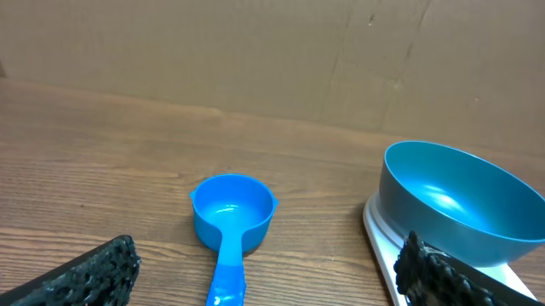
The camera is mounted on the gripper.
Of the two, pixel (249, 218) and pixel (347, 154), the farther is pixel (347, 154).
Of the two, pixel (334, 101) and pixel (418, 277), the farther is pixel (334, 101).
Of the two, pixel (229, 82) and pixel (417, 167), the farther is pixel (229, 82).
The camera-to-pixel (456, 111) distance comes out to 63.9 centimetres.
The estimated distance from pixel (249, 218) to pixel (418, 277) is 25.7 centimetres.
